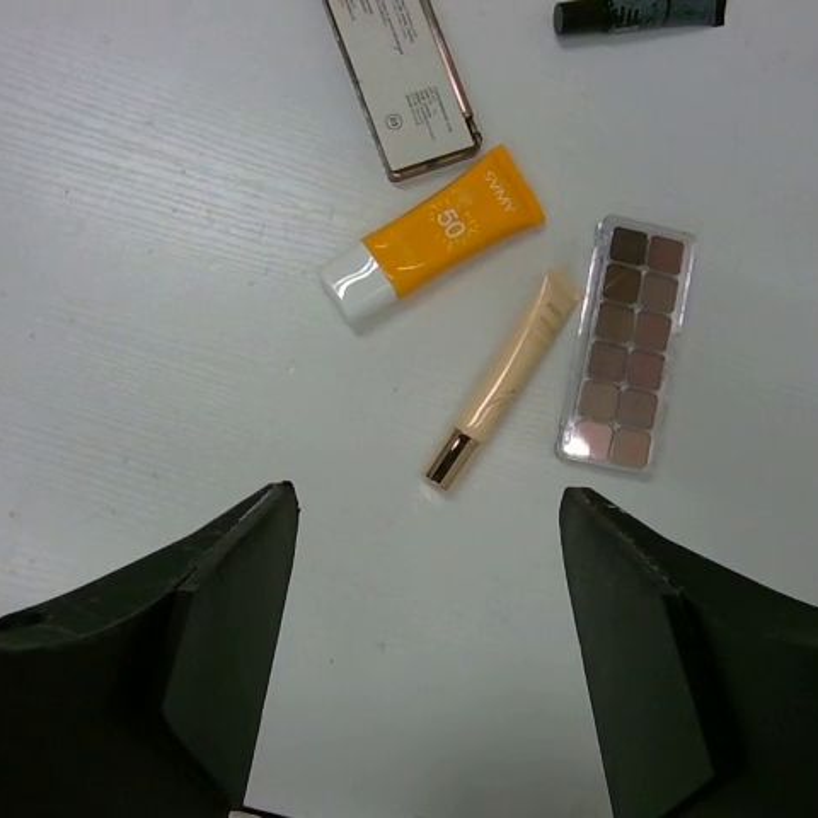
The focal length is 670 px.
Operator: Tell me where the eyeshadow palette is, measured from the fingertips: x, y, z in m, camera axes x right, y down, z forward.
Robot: (0.113, -0.095, 0.200)
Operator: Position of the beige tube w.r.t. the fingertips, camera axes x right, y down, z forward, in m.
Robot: (0.060, -0.066, 0.185)
